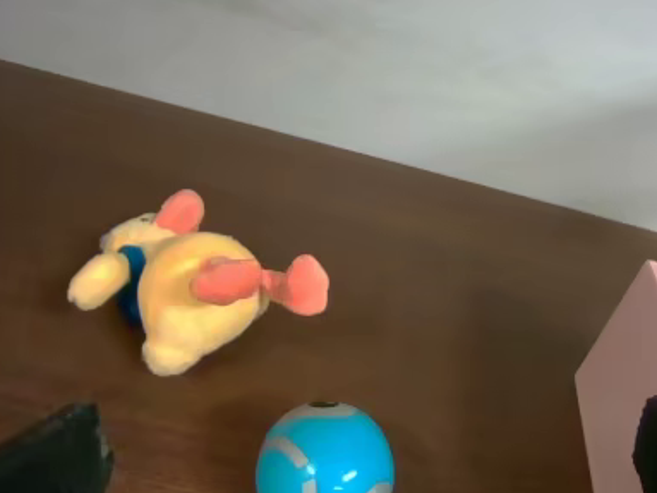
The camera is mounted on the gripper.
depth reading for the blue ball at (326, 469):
21.7cm
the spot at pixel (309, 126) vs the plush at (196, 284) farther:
the spot at pixel (309, 126)
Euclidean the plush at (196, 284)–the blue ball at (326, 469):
10.1cm
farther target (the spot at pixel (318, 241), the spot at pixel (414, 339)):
the spot at pixel (318, 241)
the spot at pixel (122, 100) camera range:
59.0cm
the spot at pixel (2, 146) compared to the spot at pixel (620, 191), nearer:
the spot at pixel (2, 146)
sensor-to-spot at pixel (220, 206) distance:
46.1cm
